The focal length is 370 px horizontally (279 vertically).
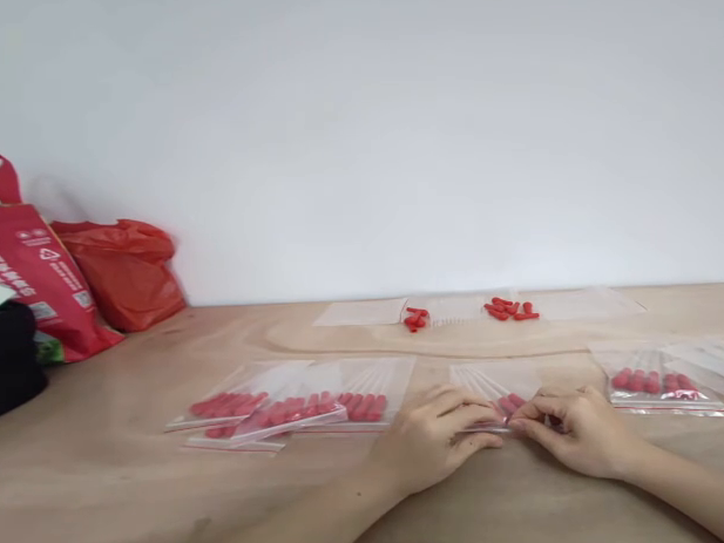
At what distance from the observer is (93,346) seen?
646 mm

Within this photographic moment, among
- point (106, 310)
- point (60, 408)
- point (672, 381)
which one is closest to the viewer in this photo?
point (672, 381)

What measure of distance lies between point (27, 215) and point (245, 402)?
17.93 inches

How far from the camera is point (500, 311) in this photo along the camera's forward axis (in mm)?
528

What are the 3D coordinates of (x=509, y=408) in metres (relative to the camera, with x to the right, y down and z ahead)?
(0.143, 0.180, 0.329)

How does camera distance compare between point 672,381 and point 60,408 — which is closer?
point 672,381

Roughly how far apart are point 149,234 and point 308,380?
0.441 metres

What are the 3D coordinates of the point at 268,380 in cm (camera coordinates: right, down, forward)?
(-10.5, 17.2, 46.0)

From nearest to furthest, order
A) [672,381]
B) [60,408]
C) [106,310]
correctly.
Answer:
[672,381]
[60,408]
[106,310]

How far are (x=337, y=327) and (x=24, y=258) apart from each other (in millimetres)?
413

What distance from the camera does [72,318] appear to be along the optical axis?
628 millimetres

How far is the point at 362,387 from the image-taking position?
1.346ft

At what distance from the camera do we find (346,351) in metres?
0.507

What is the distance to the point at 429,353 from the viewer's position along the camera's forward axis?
0.460 metres

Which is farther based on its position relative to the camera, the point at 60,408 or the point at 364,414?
the point at 60,408

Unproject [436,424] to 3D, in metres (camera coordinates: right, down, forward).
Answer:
(0.054, 0.152, 0.258)

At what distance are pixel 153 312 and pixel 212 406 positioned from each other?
15.29 inches

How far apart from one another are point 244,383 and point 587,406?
378mm

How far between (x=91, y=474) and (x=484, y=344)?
16.47 inches

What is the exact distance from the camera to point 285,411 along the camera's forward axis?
14.77 inches

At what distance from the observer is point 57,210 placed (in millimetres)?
788

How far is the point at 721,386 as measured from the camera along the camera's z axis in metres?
0.282
